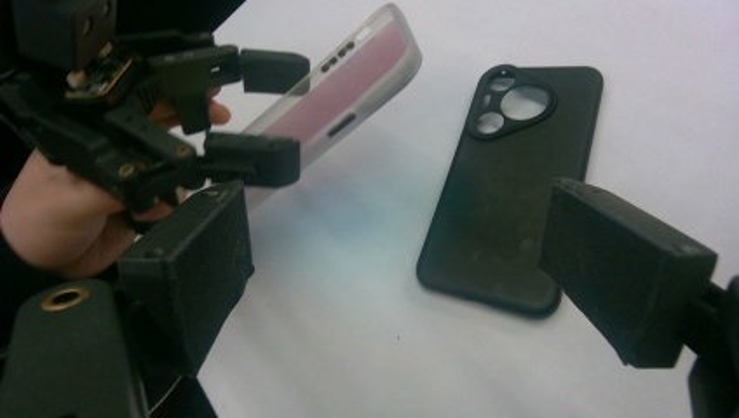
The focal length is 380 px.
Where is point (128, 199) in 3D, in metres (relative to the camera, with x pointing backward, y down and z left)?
(-0.155, -0.004, 0.099)

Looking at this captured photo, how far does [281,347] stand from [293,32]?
0.330 metres

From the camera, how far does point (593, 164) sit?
0.713 ft

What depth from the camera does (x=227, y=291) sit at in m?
0.086

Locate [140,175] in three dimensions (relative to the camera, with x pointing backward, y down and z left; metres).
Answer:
(-0.153, -0.014, 0.093)

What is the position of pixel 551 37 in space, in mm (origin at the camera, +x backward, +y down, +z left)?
(-273, -124, -132)

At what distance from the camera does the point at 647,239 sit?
6.7 centimetres

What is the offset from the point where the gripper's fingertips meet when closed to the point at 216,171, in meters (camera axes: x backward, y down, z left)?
(-0.051, -0.023, 0.075)

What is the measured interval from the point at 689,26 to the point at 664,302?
25.9 centimetres

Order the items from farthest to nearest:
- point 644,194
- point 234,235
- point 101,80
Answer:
point 644,194 > point 101,80 > point 234,235

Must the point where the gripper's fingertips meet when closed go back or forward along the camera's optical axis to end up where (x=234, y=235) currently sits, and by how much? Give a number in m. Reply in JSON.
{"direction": "back", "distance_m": 0.023}

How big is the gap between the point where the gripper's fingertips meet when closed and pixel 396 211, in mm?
142

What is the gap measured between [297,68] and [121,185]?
11.7 centimetres

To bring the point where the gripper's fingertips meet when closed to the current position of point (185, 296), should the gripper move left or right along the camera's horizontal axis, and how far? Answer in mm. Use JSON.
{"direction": "left", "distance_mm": 43}

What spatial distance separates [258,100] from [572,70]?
0.277 meters

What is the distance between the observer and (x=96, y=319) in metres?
0.060

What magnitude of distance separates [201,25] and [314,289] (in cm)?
52.2

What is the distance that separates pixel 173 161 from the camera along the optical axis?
155 millimetres

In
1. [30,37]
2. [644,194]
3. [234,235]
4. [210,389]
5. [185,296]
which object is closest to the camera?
[185,296]

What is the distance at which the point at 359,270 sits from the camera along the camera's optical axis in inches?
9.63

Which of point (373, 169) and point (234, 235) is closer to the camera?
point (234, 235)

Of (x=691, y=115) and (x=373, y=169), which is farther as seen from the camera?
(x=373, y=169)

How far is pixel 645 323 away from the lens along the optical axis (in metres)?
0.068

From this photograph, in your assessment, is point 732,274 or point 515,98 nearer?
point 732,274

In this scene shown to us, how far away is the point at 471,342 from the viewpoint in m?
0.198

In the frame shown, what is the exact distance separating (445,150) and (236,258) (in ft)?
0.649

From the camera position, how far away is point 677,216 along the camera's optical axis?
0.188 m
